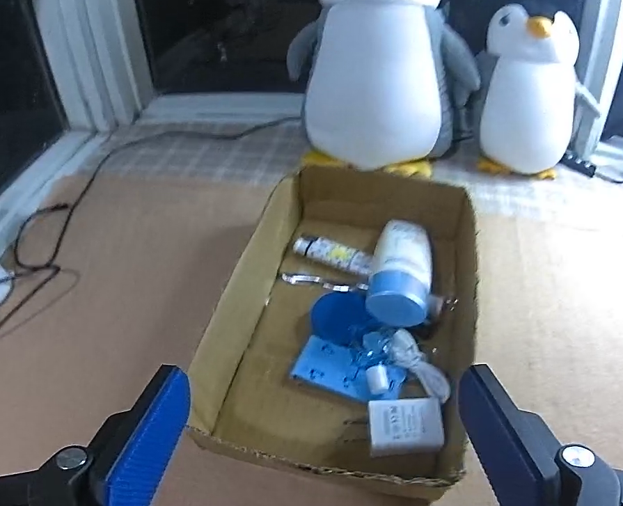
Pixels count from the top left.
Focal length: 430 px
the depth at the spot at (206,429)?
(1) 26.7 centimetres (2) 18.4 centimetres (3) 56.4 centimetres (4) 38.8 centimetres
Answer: (1) 26.7 centimetres
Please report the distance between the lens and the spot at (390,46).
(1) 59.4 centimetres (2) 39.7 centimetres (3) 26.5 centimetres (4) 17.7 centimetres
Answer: (2) 39.7 centimetres
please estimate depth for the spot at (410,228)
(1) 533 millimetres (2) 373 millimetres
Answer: (2) 373 millimetres
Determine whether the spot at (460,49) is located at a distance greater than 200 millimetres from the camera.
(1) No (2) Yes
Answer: (2) Yes
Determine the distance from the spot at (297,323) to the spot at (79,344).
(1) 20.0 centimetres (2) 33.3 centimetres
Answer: (1) 20.0 centimetres
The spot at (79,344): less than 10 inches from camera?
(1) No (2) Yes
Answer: (1) No
